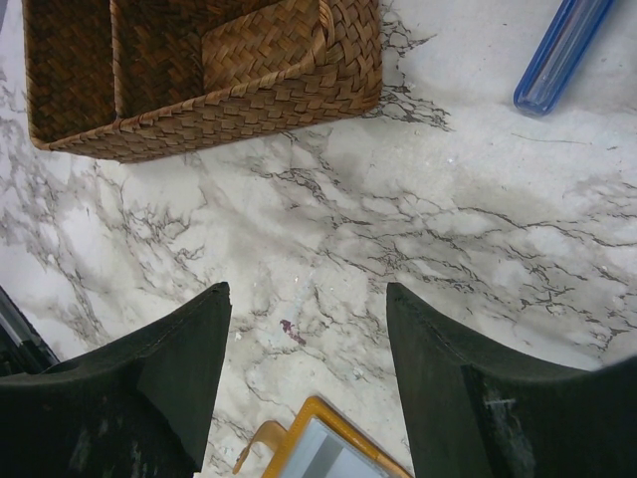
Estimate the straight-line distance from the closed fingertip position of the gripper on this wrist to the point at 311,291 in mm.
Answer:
125

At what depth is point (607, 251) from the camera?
0.635 feet

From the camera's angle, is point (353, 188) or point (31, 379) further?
point (353, 188)

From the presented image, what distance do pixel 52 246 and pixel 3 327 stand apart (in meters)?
0.142

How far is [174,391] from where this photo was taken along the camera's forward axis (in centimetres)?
9.5

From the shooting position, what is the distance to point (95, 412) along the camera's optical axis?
62mm

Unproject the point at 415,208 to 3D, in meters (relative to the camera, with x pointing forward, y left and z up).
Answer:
(0.238, -0.057, 0.020)

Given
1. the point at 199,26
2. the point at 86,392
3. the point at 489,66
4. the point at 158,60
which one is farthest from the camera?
the point at 199,26

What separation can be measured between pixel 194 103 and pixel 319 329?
0.163 m

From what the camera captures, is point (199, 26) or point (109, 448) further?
point (199, 26)

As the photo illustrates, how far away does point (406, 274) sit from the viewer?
0.792 ft

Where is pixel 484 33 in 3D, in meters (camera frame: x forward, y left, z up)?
(0.218, -0.092, 0.118)

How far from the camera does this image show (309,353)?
0.900ft

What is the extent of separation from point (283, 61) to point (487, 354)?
0.259 metres

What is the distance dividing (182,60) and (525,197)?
0.262 meters

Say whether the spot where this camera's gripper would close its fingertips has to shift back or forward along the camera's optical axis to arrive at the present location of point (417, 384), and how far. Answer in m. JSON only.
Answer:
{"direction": "back", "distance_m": 0.046}

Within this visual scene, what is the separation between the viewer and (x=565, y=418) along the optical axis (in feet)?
0.150

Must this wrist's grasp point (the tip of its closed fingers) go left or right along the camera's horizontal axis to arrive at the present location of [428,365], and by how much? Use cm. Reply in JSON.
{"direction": "right", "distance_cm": 3.1}

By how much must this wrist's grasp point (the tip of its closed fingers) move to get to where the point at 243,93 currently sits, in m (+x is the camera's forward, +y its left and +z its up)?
(0.055, 0.035, 0.098)

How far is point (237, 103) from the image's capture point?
8.56 inches

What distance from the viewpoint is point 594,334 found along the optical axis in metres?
0.196

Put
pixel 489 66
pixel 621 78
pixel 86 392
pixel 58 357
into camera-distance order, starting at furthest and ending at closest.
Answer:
1. pixel 58 357
2. pixel 489 66
3. pixel 621 78
4. pixel 86 392

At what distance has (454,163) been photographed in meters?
0.227

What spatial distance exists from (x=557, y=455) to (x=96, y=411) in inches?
2.66

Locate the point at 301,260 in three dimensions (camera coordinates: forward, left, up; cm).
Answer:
(27.6, 1.5, -1.3)

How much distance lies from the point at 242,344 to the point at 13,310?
0.350 m
